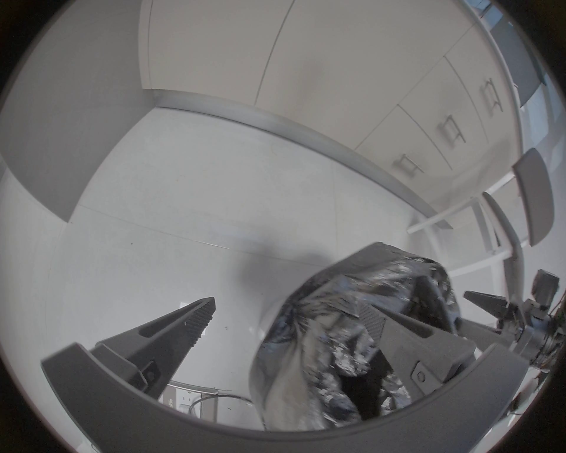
Operator: The surface at (309, 132) closer than the surface at (269, 318)? Write 1 for yes and 0 for no.
Robot: 0
Operator: What is the distance between the surface at (174, 209) and the surface at (269, 318), measured point to point in cm? Roughly is fine.
Robot: About 34 centimetres.
Operator: Report the depth value at the surface at (174, 209). Measure in cm. Roughly is fine.
Robot: About 32 centimetres.
Operator: how far away is the surface at (150, 217) from the camera in this shot
Measure in cm. Roughly is fine.
Robot: About 29 centimetres.
Operator: Depth reading at the surface at (196, 107) in cm? Roughly is fine.
Robot: About 43 centimetres.
Operator: What depth does the camera see the surface at (151, 275) at in cm? Roughly is fine.
Robot: About 25 centimetres.
